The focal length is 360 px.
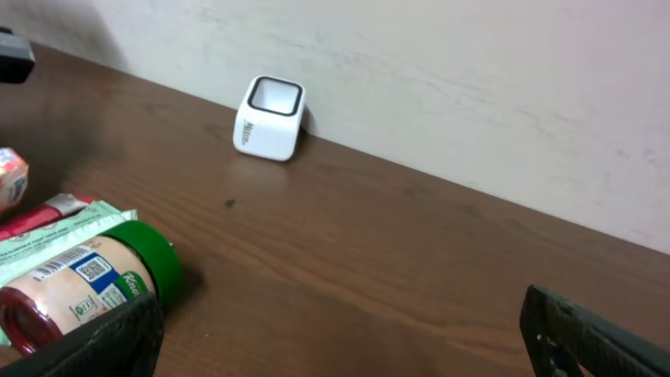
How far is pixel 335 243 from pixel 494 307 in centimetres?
17.5

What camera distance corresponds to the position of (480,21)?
487 mm

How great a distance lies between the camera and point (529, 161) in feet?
1.820

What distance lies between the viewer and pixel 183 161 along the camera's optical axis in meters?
0.451

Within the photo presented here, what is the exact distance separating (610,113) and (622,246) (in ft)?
0.685

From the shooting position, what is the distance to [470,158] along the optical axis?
57.4 cm

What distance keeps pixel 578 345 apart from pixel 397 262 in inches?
12.39

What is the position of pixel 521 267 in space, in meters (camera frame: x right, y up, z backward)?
(0.227, -0.096, -0.431)

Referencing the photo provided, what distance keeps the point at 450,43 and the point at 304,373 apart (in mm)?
462

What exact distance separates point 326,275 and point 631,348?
29.1 cm

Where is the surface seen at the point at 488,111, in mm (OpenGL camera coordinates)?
(231, 116, -536)

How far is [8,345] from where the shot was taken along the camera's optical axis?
0.222 metres

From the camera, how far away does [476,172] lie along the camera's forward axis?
22.93 inches

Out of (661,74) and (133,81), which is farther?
(133,81)

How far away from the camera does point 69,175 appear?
37.5 cm

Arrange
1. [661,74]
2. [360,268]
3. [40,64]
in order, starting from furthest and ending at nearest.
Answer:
[40,64], [661,74], [360,268]

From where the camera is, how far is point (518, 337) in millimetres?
330

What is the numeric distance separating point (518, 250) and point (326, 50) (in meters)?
0.397

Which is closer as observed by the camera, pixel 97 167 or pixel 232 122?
pixel 97 167

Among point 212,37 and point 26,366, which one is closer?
point 26,366

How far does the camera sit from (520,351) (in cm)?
31.7

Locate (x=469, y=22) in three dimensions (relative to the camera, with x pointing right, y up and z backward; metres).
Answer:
(0.186, 0.229, -0.491)

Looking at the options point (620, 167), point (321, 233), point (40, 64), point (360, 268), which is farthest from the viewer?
point (40, 64)
